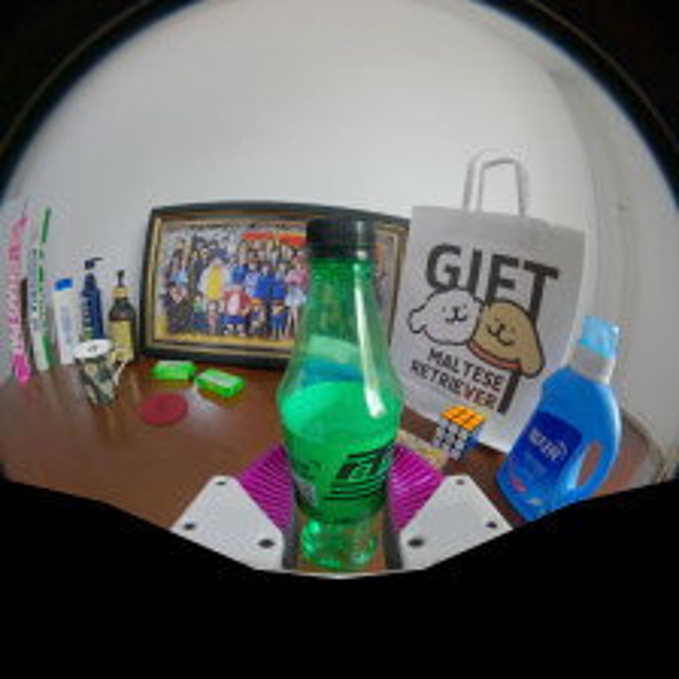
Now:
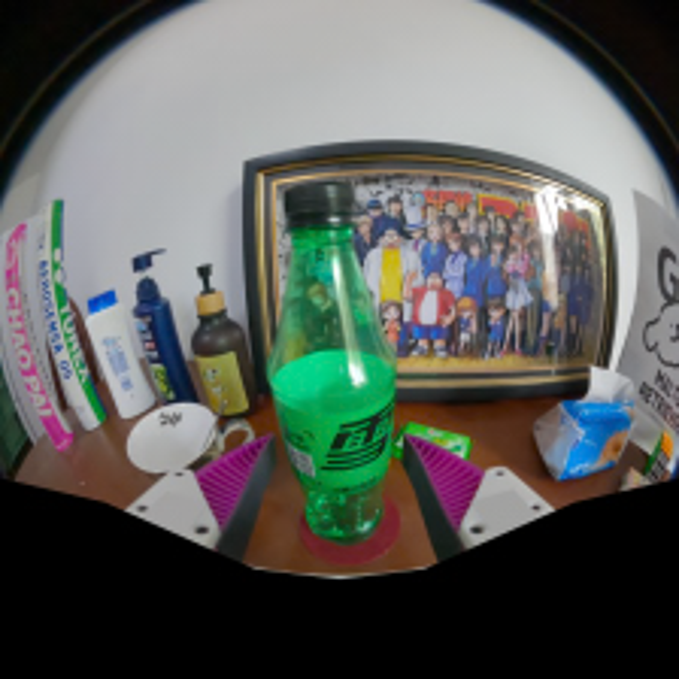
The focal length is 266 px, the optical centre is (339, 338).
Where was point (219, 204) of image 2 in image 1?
[137, 231]
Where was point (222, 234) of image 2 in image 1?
[135, 252]
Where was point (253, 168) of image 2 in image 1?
[155, 213]
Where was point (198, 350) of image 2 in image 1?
[111, 319]
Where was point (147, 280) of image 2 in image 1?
[90, 275]
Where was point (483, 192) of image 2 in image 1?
[283, 231]
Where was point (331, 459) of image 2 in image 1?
moved
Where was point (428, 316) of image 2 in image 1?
[233, 309]
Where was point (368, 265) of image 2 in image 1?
[203, 277]
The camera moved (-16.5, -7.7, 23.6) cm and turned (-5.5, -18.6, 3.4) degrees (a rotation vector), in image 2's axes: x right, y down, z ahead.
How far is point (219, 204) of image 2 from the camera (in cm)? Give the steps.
Same point in image 1: (137, 231)
Lens distortion: too large to triangulate
Depth ≈ 38.8 cm
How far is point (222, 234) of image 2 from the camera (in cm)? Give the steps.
Same point in image 1: (135, 252)
Lens distortion: too large to triangulate
Depth ≈ 40.8 cm
